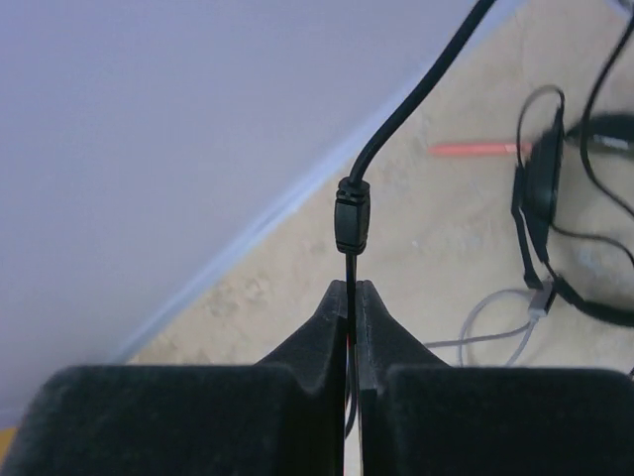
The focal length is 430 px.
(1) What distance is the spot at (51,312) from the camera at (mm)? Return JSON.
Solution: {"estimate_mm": 628}
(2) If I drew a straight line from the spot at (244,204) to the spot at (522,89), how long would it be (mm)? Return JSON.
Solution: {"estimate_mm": 361}
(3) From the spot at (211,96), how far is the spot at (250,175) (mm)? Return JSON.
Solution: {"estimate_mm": 132}
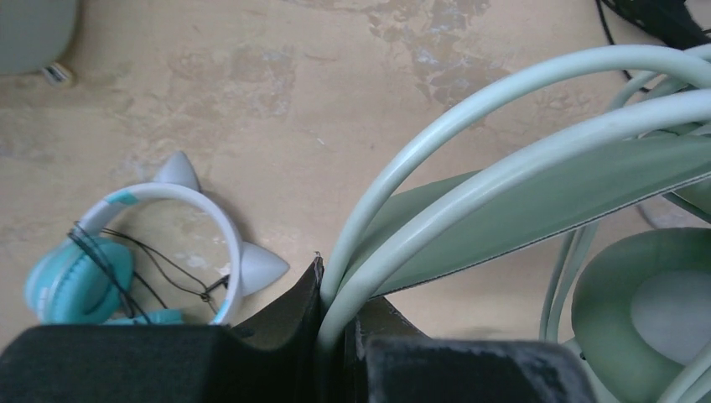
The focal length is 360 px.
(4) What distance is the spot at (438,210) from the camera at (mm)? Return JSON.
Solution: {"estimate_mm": 79}
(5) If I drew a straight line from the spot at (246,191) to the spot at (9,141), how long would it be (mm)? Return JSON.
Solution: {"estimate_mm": 283}
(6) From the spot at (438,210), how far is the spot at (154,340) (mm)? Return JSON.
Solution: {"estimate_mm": 60}
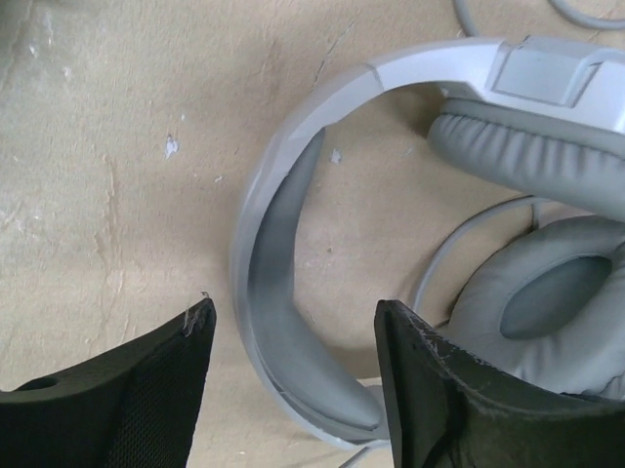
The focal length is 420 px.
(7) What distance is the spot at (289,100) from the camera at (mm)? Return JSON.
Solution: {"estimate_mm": 180}
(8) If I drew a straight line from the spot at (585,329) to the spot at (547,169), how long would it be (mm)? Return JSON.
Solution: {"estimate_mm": 80}
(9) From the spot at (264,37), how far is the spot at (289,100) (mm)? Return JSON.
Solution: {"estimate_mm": 26}
